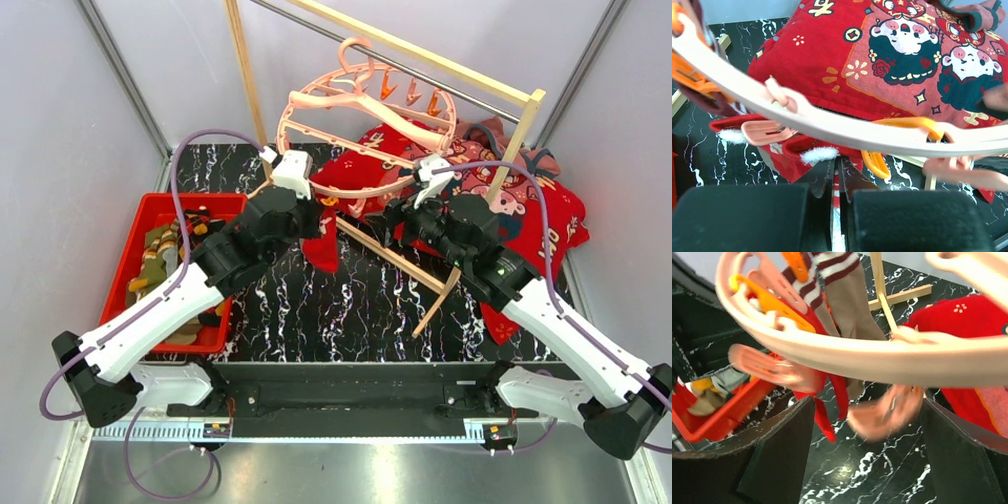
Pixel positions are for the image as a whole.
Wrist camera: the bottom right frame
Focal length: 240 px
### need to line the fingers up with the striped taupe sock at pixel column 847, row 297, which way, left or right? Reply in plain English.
In the photo, the striped taupe sock at pixel column 847, row 297 is found to the left of the gripper.

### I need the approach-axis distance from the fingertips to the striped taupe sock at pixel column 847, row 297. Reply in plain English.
The gripper's remaining advance to be level with the striped taupe sock at pixel column 847, row 297 is 0.199 m.

